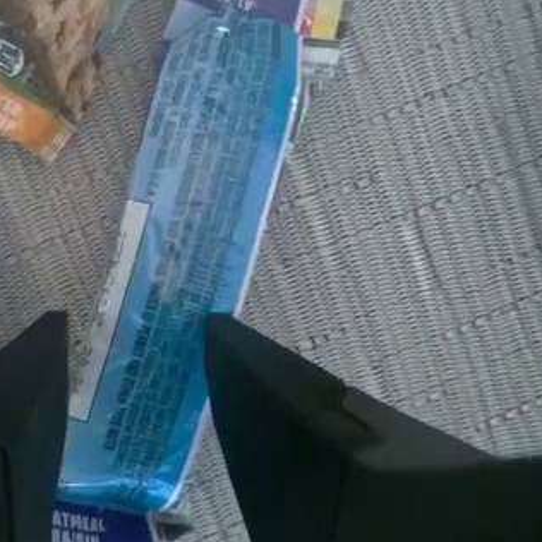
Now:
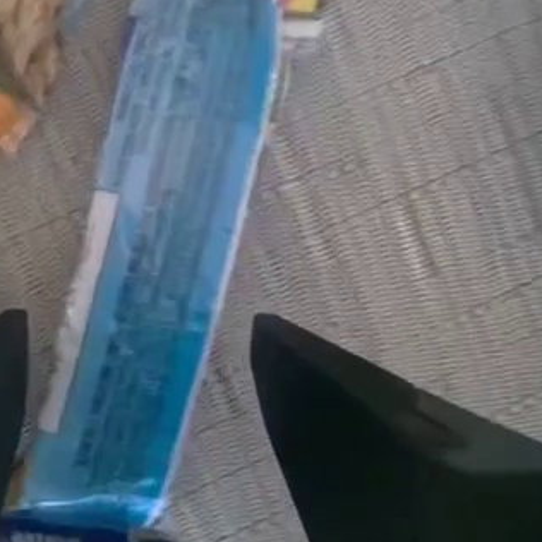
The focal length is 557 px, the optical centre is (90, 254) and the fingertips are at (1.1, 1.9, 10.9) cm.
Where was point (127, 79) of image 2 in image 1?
[160, 98]
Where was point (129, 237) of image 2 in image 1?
[158, 244]
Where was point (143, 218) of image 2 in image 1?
[171, 227]
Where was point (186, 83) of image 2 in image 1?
[213, 103]
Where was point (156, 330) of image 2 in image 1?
[179, 329]
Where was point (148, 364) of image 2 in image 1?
[171, 360]
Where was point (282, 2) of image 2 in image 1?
[304, 30]
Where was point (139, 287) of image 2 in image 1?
[165, 290]
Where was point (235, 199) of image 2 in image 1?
[256, 212]
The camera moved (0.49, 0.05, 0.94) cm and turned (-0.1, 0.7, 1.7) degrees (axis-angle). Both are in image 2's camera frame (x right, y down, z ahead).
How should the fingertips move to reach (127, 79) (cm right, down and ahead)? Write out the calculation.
In image 1: (160, 98)
Lens distortion: small
With the camera's turn undone = (160, 98) rotated by (0.1, -0.7, -1.7) degrees = (148, 95)
Shift in x = 148 - 127 = 21 px
Pixels from centre = 148 - 90 = 58 px
Depth = (focal length × move right - pixels from centre × move ahead) / shift = (557 × 0.49 - 58 × 0.94) / 21 = (272.93 - 54.52) / 21 = 218.41 / 21 = 10.4 cm
Right of the camera = (x - centre x) × depth / focal length = (127 - 90) × 10.4 / 557 = 0.7 cm
Down from the camera = (y - centre y) × depth / focal length = (79 - 254) × 10.4 / 557 = -3.3 cm
Offset = (right, down, depth) - fingertips = (0.7, -3.3, 10.4) - (1.1, 1.9, 10.9) = (-0.4, -5.2, -0.5) cm
If I closed now, would that point be between the fingertips? no
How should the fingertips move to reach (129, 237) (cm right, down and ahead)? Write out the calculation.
In image 1: (158, 244)
Lens distortion: small
With the camera's turn undone = (158, 244) rotated by (0.1, -0.7, -1.7) degrees = (151, 241)
Shift in x = 151 - 129 = 22 px
Pixels from centre = 151 - 90 = 61 px
Depth = (focal length × move right - pixels from centre × move ahead) / shift = (557 × 0.49 - 61 × 0.94) / 22 = (272.93 - 57.34) / 22 = 215.59 / 22 = 9.8 cm
Right of the camera = (x - centre x) × depth / focal length = (129 - 90) × 9.8 / 557 = 0.7 cm
Down from the camera = (y - centre y) × depth / focal length = (237 - 254) × 9.8 / 557 = -0.3 cm
Offset = (right, down, depth) - fingertips = (0.7, -0.3, 9.8) - (1.1, 1.9, 10.9) = (-0.4, -2.2, -1.1) cm
If I closed now, would that point be between the fingertips? no
